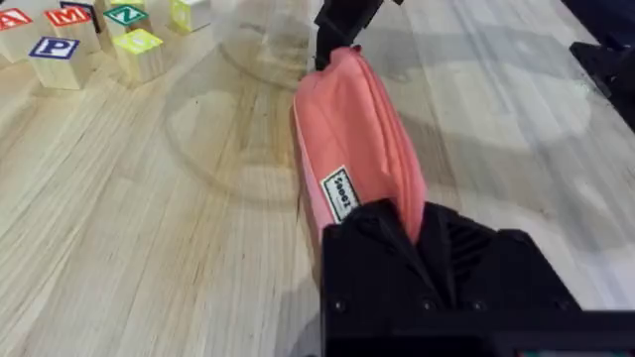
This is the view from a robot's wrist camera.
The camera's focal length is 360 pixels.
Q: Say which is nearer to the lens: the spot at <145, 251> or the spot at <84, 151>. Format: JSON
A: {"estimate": "spot at <145, 251>"}
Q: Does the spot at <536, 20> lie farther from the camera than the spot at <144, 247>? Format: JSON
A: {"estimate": true}
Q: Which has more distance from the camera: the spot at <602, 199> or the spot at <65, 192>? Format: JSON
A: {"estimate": "spot at <602, 199>"}
